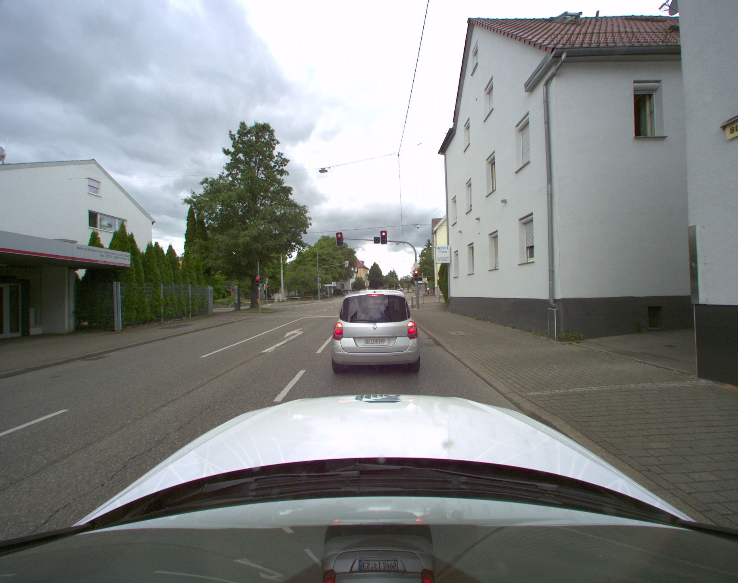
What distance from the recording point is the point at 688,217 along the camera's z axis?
4.04 m

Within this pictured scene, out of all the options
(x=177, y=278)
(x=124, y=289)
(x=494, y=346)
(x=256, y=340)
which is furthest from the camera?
(x=177, y=278)

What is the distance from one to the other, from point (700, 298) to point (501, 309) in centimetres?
620

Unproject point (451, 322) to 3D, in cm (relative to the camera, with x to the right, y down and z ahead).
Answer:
(321, 136, 1151)

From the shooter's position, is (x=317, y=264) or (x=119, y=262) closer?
(x=119, y=262)

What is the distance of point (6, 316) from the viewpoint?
10752 millimetres

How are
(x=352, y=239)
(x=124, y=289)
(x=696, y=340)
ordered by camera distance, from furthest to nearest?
(x=352, y=239)
(x=124, y=289)
(x=696, y=340)

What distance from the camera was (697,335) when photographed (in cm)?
396

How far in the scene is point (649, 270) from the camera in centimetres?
701

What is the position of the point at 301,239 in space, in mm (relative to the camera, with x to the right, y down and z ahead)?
(-7943, -5421, 30127)

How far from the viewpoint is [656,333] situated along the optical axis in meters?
6.69

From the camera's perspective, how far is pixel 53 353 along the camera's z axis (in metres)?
7.83

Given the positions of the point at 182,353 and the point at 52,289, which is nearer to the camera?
the point at 182,353

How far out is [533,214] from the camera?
8.00 metres

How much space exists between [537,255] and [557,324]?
201cm

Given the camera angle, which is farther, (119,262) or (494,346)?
(119,262)

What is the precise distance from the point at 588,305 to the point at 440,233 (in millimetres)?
34158

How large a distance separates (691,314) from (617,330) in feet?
10.9

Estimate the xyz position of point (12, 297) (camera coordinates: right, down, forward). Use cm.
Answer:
(-1439, 30, 1098)

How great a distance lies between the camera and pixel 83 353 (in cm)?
788

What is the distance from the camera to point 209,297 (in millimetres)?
19673

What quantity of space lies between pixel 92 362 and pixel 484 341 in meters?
10.3

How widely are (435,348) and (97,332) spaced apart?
14315 millimetres
